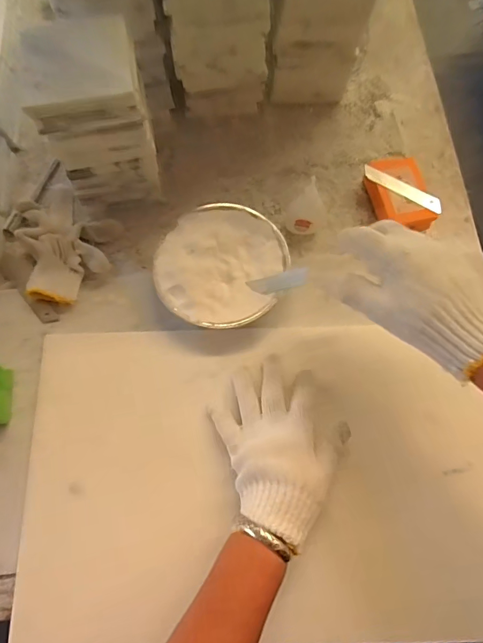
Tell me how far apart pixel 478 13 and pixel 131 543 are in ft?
6.742

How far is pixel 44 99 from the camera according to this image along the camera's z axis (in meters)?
0.379

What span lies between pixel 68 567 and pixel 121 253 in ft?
1.140

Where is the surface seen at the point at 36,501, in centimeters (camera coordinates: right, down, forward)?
(-20.8, 18.3, 42.8)

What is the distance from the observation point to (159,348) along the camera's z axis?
47.8 cm

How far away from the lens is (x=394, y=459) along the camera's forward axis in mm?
454

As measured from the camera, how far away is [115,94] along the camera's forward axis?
0.381m

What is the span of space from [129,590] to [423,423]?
346mm

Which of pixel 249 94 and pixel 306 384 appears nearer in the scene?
pixel 306 384

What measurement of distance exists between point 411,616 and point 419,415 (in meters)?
0.192

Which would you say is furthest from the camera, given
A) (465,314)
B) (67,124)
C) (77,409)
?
(77,409)

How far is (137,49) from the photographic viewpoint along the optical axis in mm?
490

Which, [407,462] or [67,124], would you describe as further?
[407,462]

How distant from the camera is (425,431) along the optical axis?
0.452 metres

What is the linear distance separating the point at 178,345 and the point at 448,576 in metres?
0.362

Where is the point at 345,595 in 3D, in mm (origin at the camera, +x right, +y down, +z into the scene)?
(105, 278, 427)

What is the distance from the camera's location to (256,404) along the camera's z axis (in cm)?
43.2

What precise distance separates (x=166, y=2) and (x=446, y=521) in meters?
0.595

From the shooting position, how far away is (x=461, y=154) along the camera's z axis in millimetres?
1673

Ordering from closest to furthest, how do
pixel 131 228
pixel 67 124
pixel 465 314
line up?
pixel 465 314, pixel 67 124, pixel 131 228

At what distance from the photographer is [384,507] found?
44.6 centimetres

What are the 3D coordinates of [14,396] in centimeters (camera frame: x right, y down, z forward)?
(-25.3, 8.4, 46.9)

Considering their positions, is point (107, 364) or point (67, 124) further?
point (107, 364)
